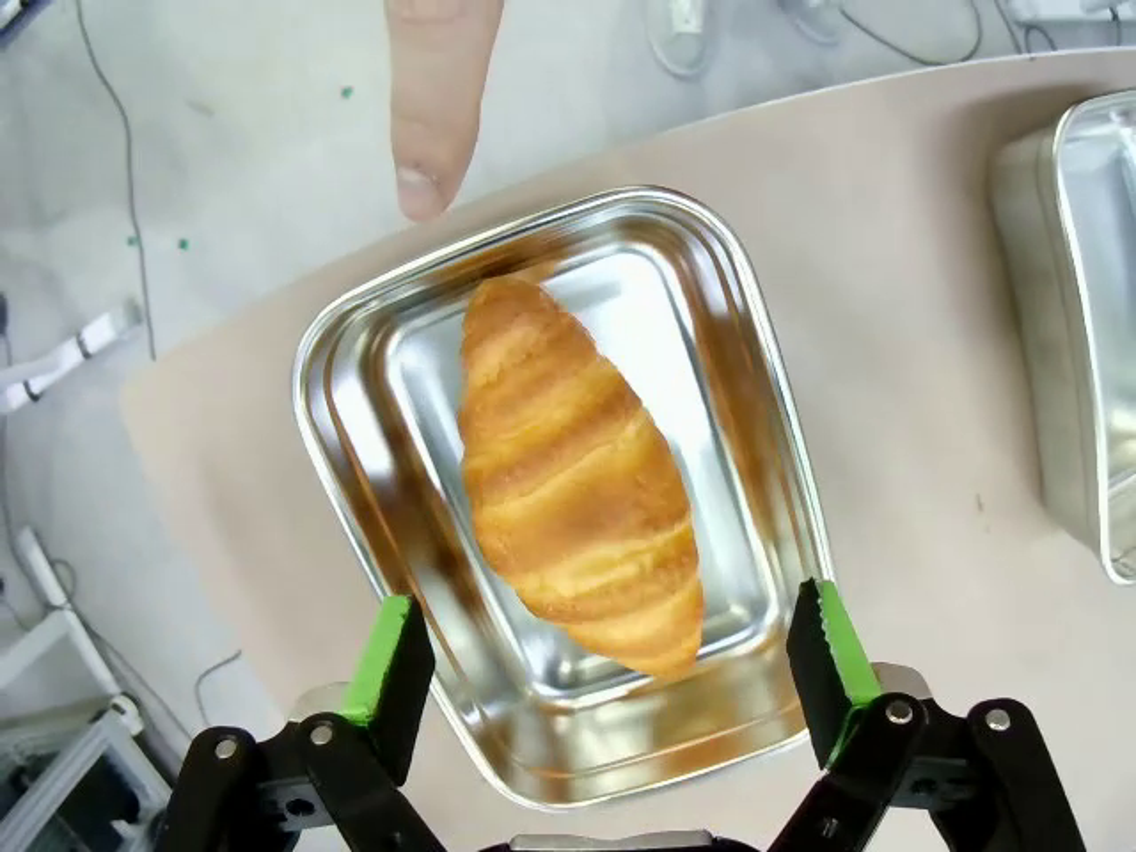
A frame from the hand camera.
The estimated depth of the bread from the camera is 181 millimetres.
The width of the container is 130 millimetres.
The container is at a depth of 188 millimetres.
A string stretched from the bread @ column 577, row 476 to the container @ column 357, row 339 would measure 78 millimetres.
